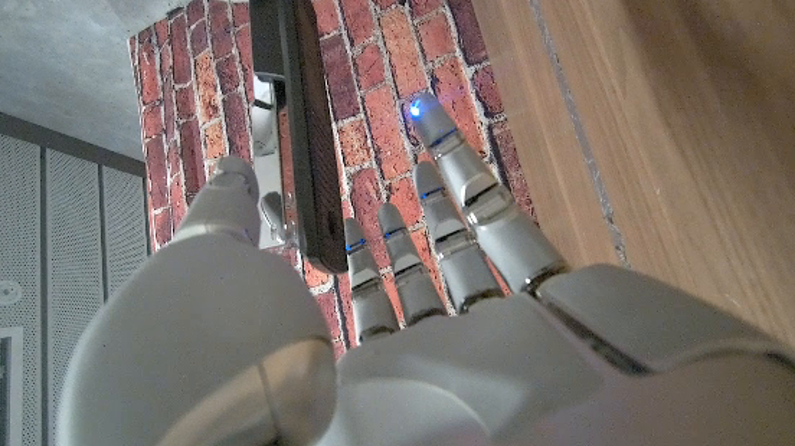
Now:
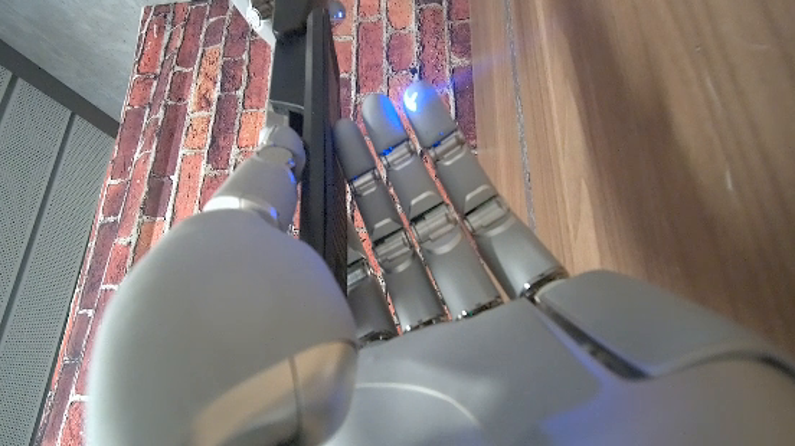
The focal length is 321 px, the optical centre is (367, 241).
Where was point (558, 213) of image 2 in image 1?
[599, 80]
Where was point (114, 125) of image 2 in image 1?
[137, 164]
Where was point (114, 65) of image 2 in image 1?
[119, 106]
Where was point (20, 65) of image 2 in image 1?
[43, 136]
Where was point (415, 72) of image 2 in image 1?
[405, 2]
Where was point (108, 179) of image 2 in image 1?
[152, 210]
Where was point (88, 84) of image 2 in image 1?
[103, 133]
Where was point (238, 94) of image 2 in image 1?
[239, 90]
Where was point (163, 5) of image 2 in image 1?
[144, 30]
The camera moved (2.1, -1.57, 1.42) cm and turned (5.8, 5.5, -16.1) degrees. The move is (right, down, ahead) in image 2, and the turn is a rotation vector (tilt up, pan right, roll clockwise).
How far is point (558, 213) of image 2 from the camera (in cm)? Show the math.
Same point in image 1: (599, 80)
Lens distortion: small, but non-square pixels can throw off triangulation
Depth ≈ 24.1 cm
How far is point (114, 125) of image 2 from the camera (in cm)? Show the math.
Same point in image 1: (137, 164)
Lens distortion: small, but non-square pixels can throw off triangulation
Depth ≈ 150.7 cm
